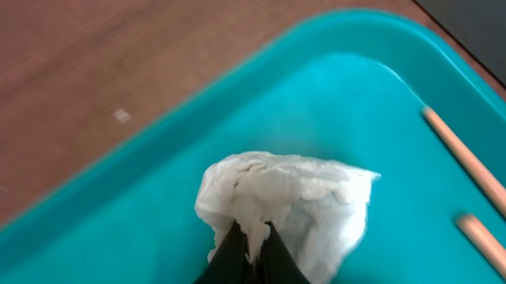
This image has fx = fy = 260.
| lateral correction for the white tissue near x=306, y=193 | right: 21 mm |
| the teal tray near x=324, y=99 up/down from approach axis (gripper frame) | up: 37 mm |
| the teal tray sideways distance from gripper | right: 35 mm |
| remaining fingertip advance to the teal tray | 50 mm |
